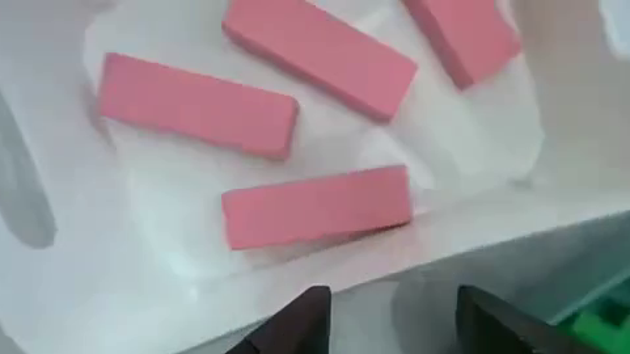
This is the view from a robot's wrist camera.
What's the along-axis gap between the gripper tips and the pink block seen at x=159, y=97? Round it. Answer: 0.09 m
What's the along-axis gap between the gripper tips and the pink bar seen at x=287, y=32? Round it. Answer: 0.09 m
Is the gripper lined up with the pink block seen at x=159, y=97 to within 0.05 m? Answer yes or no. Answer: No
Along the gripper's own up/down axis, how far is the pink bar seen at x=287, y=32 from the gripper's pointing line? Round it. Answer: 0.07 m up
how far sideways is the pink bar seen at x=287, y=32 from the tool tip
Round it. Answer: 0.03 m left
